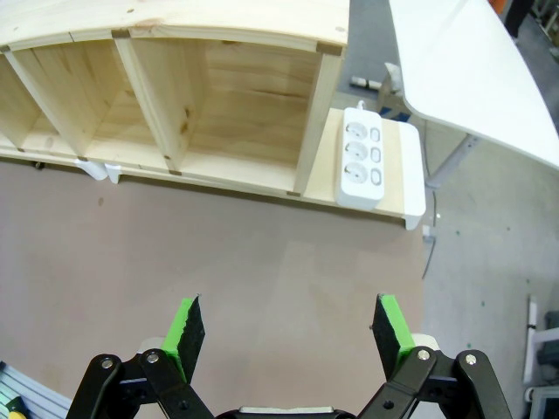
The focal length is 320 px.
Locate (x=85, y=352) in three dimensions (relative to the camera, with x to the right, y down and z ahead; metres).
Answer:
(-0.318, 0.222, 0.415)

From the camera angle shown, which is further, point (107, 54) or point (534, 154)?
point (534, 154)

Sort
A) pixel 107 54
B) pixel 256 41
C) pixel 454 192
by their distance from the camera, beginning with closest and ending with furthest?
pixel 256 41 < pixel 107 54 < pixel 454 192

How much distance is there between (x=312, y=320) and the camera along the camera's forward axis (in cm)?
46.8

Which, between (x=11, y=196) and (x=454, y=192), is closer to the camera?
(x=11, y=196)

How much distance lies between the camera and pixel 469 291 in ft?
4.669

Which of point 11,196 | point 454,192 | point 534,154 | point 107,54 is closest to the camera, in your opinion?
point 107,54

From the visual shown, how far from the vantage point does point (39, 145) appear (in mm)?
480

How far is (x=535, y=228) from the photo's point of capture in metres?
1.606

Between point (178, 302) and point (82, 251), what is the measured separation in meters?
0.202

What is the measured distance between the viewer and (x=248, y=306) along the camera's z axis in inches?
18.51

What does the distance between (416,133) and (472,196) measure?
1.386m

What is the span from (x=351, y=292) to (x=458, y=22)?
3.605 feet

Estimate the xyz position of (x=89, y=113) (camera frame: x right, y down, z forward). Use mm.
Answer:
(-330, -179, 461)

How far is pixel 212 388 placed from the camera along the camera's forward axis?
16.44 inches

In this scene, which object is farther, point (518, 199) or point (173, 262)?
point (518, 199)

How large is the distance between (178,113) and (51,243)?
347mm

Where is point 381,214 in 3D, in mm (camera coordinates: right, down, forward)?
(180, -4, 546)

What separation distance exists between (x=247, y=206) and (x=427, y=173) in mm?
1468

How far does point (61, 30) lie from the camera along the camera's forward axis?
227 mm

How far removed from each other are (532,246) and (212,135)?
2.033 meters

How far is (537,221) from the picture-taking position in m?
1.629

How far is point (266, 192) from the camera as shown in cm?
49.4
